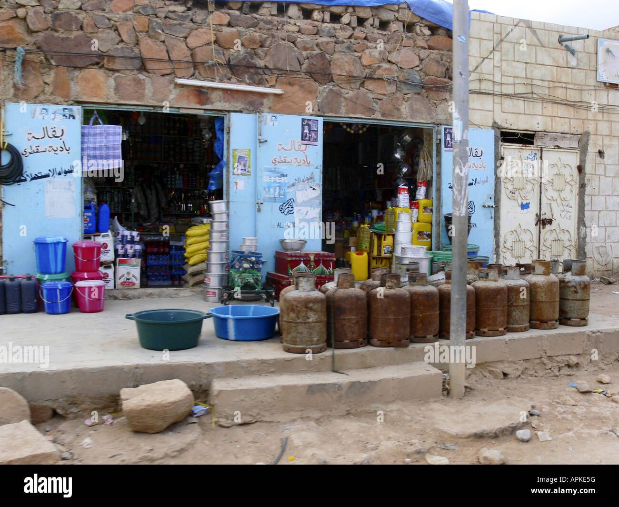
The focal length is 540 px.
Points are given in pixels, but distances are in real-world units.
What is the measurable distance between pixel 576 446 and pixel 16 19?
831 centimetres

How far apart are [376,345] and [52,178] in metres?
5.13

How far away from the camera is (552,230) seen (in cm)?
1067

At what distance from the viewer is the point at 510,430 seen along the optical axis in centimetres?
464

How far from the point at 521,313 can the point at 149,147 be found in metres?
8.42

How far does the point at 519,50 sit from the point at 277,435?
8892 millimetres

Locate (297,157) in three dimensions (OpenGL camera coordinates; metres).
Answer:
(-0.19, 1.54, -8.60)

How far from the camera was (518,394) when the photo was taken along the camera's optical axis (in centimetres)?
559

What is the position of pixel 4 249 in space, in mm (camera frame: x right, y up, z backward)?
(-4147, 48, -7289)

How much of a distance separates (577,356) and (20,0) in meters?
8.52

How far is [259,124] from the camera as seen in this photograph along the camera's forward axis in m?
8.29

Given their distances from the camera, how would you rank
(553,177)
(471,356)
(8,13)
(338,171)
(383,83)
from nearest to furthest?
(471,356)
(8,13)
(383,83)
(553,177)
(338,171)

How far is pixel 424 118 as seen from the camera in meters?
9.34

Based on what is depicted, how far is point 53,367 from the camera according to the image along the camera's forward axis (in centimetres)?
450

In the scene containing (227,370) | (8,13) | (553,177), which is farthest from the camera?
(553,177)

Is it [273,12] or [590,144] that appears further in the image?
[590,144]

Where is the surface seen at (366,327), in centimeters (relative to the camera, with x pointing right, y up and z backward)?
(57, -75, -542)

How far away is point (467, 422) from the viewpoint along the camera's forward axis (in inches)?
184

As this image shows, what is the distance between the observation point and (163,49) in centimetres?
783

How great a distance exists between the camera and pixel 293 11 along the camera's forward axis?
8.50 m

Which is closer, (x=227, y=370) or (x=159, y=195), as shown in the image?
(x=227, y=370)

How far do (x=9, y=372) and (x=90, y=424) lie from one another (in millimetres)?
776

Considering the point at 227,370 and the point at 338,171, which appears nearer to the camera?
the point at 227,370
